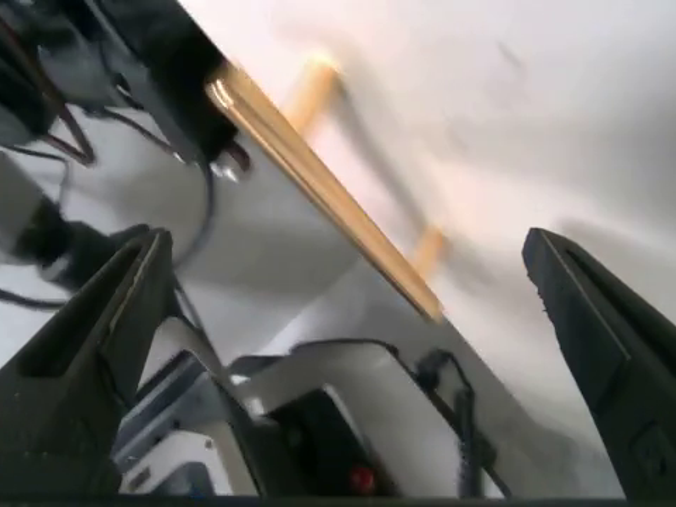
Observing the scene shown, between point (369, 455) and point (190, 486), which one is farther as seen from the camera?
point (369, 455)

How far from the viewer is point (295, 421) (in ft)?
2.157

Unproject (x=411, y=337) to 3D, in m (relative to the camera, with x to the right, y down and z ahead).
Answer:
(0.135, 0.155, 0.859)

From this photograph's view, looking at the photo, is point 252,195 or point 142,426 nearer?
point 142,426

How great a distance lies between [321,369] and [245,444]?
25.5 cm

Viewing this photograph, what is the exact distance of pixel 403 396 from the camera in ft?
2.041

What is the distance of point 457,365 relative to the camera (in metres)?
0.775

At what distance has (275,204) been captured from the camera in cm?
83.2

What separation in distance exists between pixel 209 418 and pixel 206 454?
0.041m

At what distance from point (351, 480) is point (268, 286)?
0.449 meters

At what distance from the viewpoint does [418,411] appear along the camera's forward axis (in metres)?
0.609

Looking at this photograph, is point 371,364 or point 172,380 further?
point 371,364

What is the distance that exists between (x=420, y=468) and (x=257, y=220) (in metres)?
0.488

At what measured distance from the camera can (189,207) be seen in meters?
0.767

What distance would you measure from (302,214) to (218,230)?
159 millimetres

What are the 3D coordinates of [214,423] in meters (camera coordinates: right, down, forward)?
(-0.117, 0.161, 0.432)

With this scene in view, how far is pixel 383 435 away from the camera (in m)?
0.607

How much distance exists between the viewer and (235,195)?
0.790 m

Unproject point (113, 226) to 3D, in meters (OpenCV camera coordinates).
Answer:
(-0.365, -0.045, 0.729)

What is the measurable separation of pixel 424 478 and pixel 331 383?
0.170 m

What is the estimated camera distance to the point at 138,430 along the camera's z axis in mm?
452
